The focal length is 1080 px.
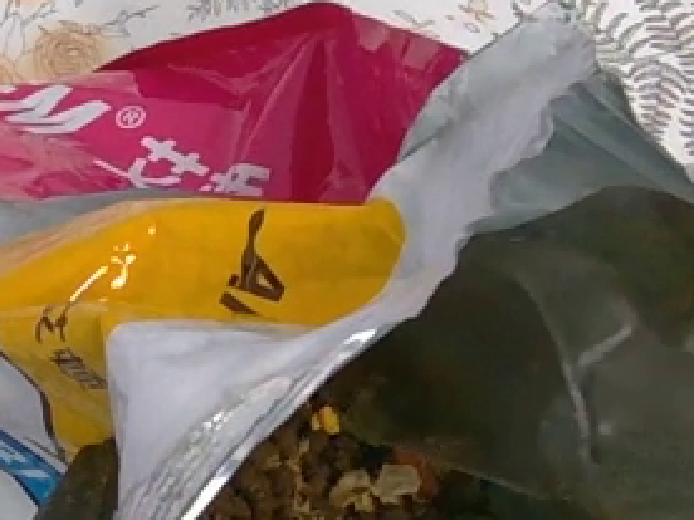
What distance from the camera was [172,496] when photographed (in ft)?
0.349

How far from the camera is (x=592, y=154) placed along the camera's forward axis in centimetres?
15.1

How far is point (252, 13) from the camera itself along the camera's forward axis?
1.493 ft

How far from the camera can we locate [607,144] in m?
0.153

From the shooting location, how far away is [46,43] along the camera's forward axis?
425mm

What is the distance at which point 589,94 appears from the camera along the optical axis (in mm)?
149
